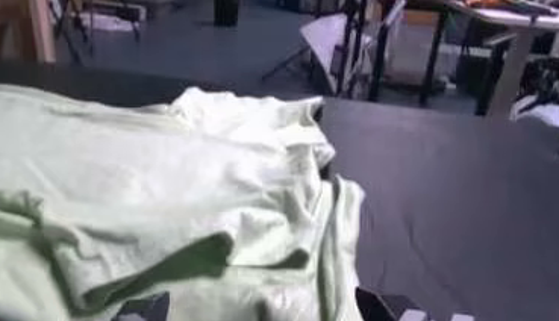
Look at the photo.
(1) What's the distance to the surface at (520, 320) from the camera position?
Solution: 292 mm.
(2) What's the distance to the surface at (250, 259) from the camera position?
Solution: 300 mm.
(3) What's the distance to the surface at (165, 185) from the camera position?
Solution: 384 mm.
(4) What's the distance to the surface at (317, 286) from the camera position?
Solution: 291 mm.
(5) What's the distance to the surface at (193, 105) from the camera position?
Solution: 547 mm.
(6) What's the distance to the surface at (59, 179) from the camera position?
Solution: 373 mm.
